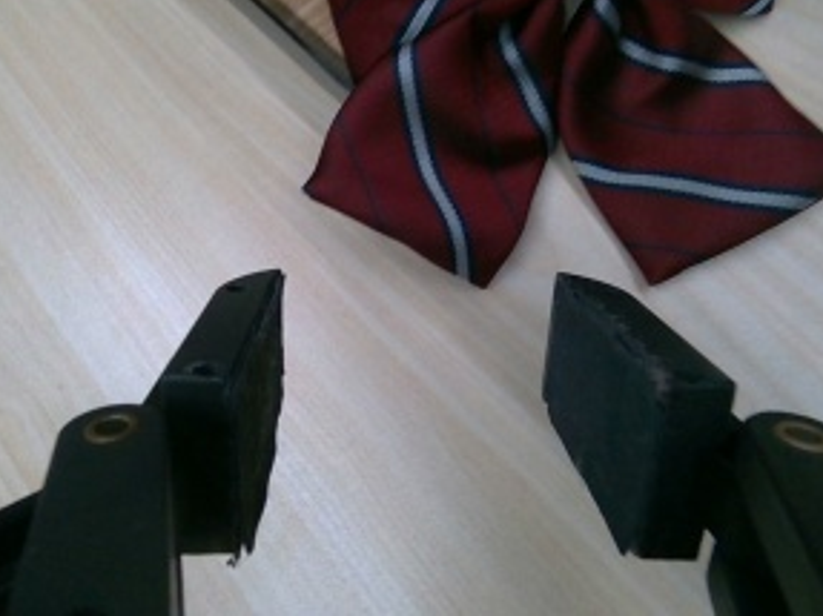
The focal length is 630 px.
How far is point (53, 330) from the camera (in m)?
0.21
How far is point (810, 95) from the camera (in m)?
0.17
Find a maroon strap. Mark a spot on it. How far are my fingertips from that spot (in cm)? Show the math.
Where the fingertips would meet: at (404, 308), depth ≈ 11.2 cm
Maroon strap: at (703, 161), depth ≈ 17.3 cm
Forward = object depth - fingertip depth = 17.3 - 11.2 = 6.1 cm
Right of the fingertips ≈ 8.8 cm
Down from the fingertips ≈ -3.7 cm
Total distance = √(forward² + right² + down²) = √(6.1² + 8.8² + (-3.7)²) = 11.3 cm
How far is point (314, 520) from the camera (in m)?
0.18
